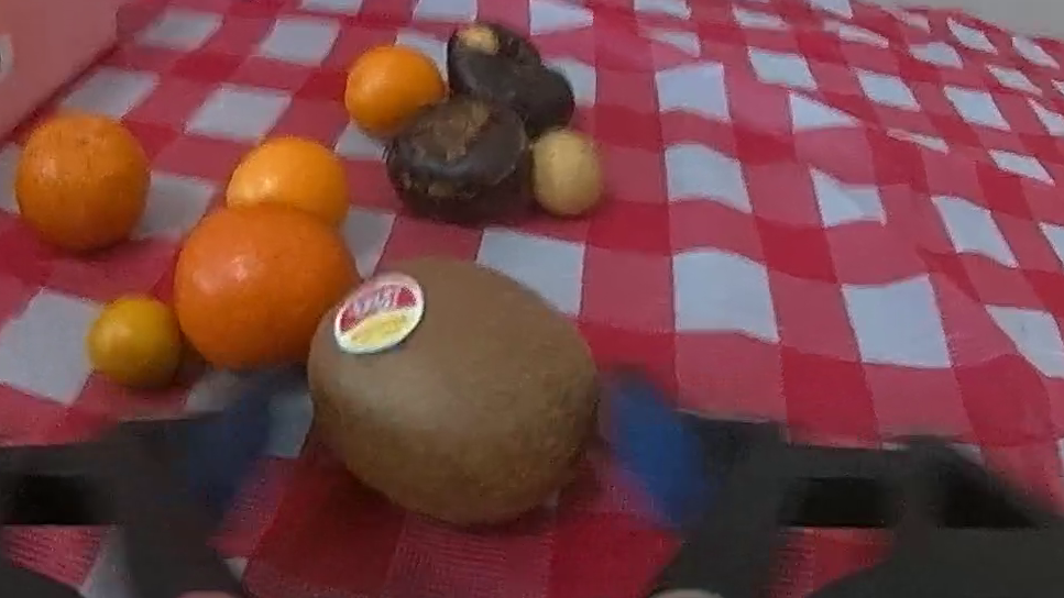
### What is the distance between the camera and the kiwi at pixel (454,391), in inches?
5.2

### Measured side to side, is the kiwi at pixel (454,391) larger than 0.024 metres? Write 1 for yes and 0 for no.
1

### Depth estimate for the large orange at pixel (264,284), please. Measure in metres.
0.161

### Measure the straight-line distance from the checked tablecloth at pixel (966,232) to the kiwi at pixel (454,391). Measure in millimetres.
216

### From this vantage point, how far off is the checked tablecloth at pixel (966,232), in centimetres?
24.9

